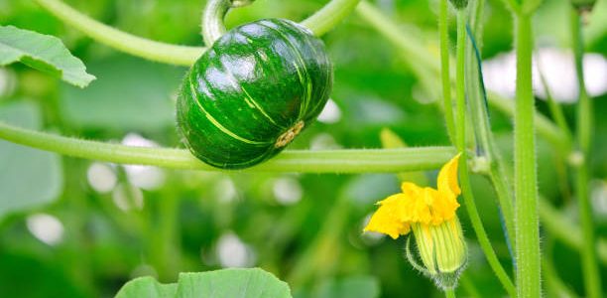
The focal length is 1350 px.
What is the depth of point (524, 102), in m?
0.787
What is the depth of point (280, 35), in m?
0.805
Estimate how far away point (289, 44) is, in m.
0.799
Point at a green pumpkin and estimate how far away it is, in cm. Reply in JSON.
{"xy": [254, 92], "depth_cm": 79.6}
